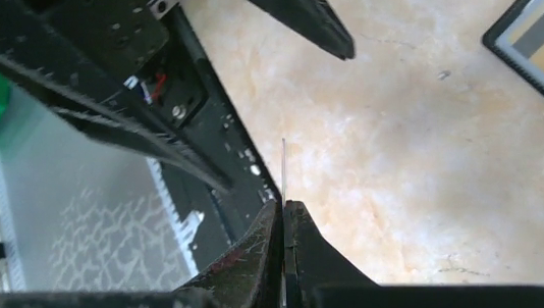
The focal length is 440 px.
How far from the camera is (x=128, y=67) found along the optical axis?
204mm

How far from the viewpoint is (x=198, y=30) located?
1.584 feet

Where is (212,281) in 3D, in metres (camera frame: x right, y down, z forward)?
(-0.011, 0.023, 0.081)

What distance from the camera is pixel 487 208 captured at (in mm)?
273

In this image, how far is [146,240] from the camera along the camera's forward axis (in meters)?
0.50

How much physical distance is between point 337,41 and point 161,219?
14.13 inches

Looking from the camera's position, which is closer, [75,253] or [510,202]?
[510,202]

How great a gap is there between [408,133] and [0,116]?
775mm

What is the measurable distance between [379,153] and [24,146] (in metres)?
0.65

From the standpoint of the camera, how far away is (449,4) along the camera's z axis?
0.30 m

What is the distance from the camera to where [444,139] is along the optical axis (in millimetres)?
295

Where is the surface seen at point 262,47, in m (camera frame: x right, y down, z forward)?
(-0.009, -0.101, 0.417)

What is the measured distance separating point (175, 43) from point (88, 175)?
230 millimetres

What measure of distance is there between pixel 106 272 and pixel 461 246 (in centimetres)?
42.8

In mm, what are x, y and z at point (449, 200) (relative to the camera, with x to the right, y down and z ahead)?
(120, 31, 290)

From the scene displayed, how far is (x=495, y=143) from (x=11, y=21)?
26.3cm

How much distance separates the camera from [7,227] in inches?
30.04

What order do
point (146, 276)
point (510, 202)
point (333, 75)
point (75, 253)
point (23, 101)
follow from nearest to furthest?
point (510, 202) → point (333, 75) → point (146, 276) → point (75, 253) → point (23, 101)

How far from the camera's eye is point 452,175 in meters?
0.29

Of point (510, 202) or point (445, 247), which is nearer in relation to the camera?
point (510, 202)

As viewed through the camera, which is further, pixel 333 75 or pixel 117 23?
pixel 333 75

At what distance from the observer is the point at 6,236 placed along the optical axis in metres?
0.76

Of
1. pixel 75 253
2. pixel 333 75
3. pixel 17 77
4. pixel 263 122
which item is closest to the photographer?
pixel 17 77
